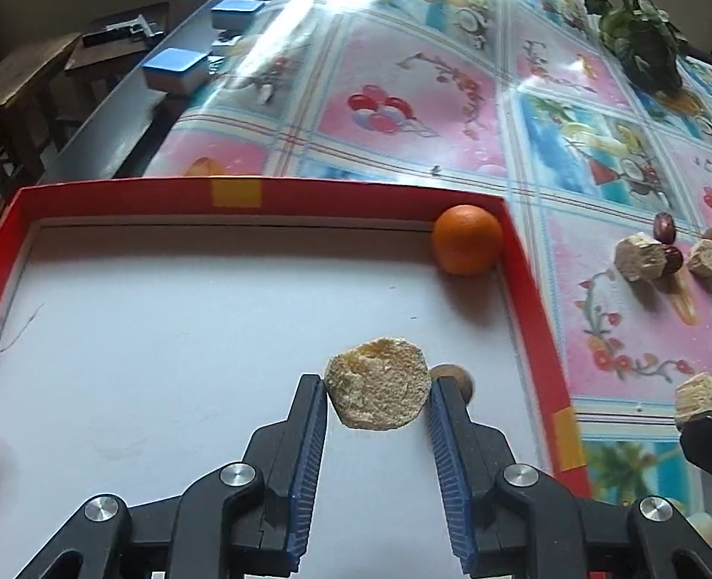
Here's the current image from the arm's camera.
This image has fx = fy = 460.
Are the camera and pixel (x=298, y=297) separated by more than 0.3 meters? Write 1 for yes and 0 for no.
0
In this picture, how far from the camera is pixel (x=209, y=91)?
26.9 centimeters
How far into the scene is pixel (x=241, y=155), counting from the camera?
25.3 centimeters
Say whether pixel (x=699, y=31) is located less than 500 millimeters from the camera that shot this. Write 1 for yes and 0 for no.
0
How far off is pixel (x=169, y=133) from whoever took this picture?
25.6 centimeters
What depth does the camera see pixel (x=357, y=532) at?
15.1 centimeters
